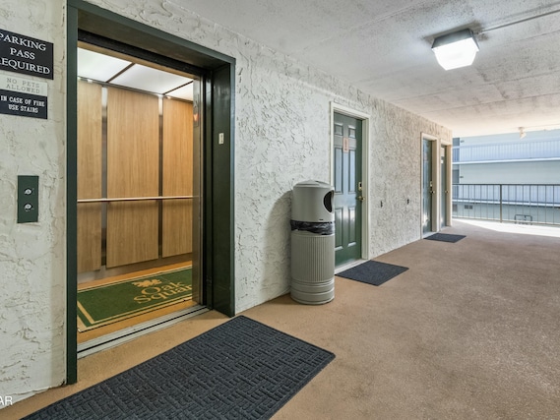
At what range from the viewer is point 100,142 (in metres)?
3.73

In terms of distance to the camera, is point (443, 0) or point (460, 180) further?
point (460, 180)

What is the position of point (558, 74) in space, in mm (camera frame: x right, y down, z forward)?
(3451, -1680, 3580)

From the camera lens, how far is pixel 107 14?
1838 millimetres

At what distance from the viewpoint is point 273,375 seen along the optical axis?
1805 mm

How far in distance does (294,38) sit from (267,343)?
264 centimetres

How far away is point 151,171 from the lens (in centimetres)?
420

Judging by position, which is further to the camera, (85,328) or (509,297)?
(509,297)

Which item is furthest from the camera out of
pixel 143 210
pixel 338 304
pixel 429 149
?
pixel 429 149

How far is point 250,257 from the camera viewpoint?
9.05 ft

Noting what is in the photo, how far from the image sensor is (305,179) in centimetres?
329

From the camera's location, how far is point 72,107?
173 cm

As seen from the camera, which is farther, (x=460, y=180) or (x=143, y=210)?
(x=460, y=180)

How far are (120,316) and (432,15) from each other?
3.65 metres

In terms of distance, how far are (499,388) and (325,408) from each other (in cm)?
104

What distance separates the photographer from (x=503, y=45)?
2.83m

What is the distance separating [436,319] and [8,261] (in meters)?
3.07

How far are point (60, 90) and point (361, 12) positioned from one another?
7.07 ft

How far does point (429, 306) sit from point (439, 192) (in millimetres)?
4919

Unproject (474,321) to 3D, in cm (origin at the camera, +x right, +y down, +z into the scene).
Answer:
(170, 97, 252)

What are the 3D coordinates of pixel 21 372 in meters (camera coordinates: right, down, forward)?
(-1.39, 0.88, 1.60)

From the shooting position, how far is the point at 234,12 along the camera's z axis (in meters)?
2.26

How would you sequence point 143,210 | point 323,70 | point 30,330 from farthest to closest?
point 143,210
point 323,70
point 30,330
